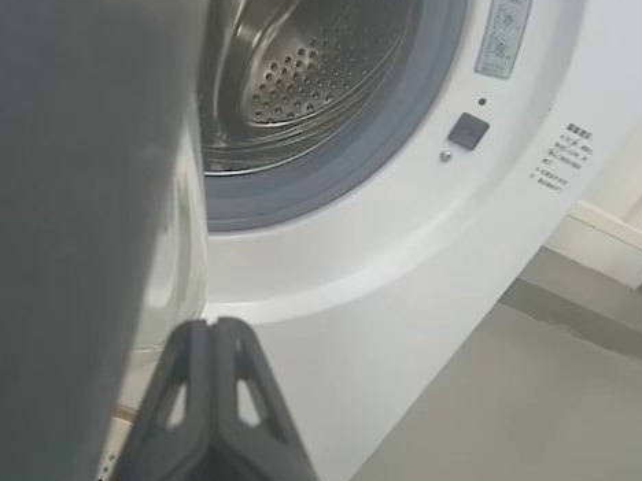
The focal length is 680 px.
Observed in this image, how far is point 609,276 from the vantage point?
164.0 centimetres

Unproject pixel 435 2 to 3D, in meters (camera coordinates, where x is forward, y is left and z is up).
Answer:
(0.424, -0.069, 0.146)

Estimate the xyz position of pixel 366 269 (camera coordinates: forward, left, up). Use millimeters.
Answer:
(519, -33, -22)

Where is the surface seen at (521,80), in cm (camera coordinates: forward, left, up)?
(45.1, -12.7, 10.3)

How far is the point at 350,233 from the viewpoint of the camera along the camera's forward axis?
0.507 m

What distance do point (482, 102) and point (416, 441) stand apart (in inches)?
23.27

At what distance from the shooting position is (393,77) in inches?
18.05

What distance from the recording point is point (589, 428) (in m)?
1.195

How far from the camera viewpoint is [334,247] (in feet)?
1.680

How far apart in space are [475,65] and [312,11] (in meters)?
0.111

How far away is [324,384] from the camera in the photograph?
0.562m

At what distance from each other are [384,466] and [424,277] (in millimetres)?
424

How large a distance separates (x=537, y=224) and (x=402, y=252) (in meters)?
0.093

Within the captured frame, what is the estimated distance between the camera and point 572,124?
0.455 metres

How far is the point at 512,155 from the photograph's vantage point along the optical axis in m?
0.476

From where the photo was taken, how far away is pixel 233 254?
1.677 feet
